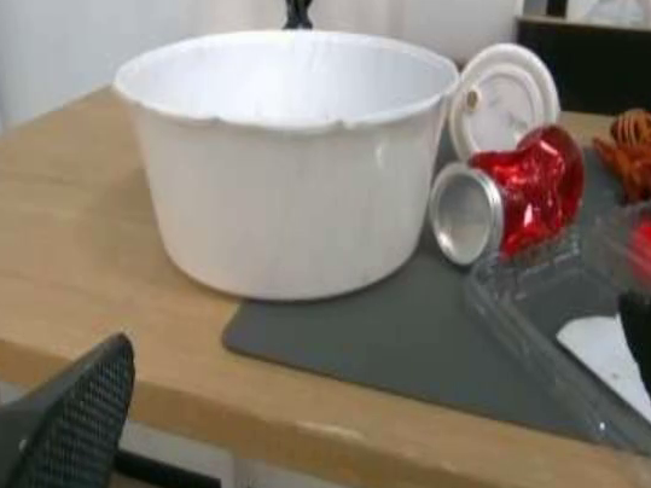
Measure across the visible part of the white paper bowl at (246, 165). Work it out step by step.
Actual size ≈ 17.4 cm
Edge pixels: (145, 165), (432, 165)
Size in pixels = 432 - 145 = 287 px
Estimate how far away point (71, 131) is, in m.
0.620
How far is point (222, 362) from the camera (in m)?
0.318
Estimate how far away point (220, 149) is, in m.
0.313
